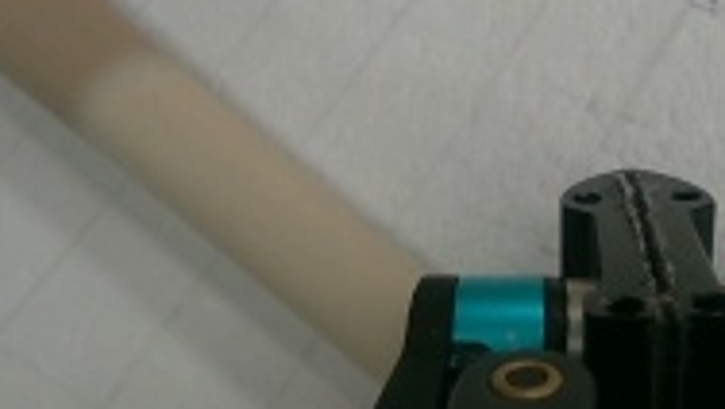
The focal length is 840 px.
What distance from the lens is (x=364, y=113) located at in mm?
128

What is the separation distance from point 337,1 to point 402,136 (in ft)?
0.092

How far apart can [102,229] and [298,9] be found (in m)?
0.045

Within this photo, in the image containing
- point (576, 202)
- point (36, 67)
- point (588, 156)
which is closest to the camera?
point (576, 202)

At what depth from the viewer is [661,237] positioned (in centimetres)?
8.2

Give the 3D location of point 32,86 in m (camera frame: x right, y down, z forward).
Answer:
(-0.048, -0.018, 0.139)

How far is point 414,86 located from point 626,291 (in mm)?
62

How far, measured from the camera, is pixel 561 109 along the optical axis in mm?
120

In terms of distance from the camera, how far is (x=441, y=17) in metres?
0.133

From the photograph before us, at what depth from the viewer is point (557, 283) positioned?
83 millimetres

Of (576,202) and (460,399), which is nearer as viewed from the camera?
(460,399)

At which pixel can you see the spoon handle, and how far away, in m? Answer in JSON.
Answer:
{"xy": [113, 109], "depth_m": 0.133}

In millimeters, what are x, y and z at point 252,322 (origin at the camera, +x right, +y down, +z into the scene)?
(-14, 16, 115)

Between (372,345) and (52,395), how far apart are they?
0.138 feet

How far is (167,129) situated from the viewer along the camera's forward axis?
0.424ft

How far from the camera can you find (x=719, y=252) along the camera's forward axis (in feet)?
0.337

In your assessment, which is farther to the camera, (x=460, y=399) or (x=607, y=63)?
(x=607, y=63)

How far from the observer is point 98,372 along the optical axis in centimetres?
11.6
